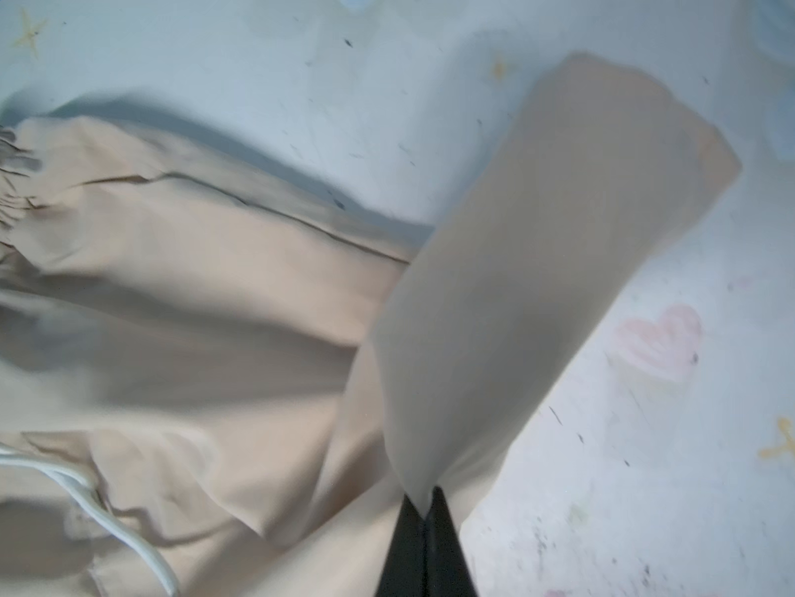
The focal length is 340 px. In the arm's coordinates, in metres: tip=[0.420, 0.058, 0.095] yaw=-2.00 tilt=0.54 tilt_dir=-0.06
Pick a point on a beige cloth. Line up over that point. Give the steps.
Beige cloth: at (175, 339)
Where the gripper would land: (415, 502)
Error right in the image ≈ -0.141 m
Error up in the image ≈ 0.040 m
Image right, in the arm's axes = (cos(yaw), sin(yaw)) = (cos(-2.00), sin(-2.00)) = (-0.416, -0.909)
Image up, in the arm's axes = (-sin(yaw), cos(yaw)) = (0.909, -0.416)
Move = error right × image right + error up × image up = -0.141 × (-0.416, -0.909) + 0.040 × (0.909, -0.416) = (0.095, 0.112) m
Target = tip + move = (0.420, 0.058) + (0.095, 0.112) = (0.515, 0.170) m
Distance to move = √(0.095² + 0.112²) = 0.147 m
Already lined up (within 0.02 m)? 0.147 ≥ 0.02, so no
